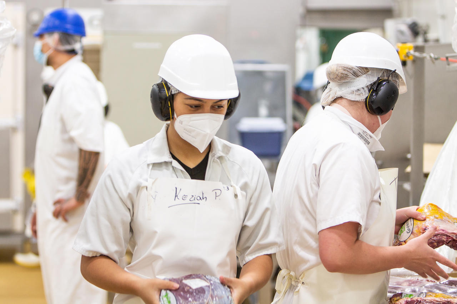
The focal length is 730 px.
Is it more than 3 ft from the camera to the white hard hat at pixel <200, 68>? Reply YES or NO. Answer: YES
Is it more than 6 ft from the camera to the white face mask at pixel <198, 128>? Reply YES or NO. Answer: YES
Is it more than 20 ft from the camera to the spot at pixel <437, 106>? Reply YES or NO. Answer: NO
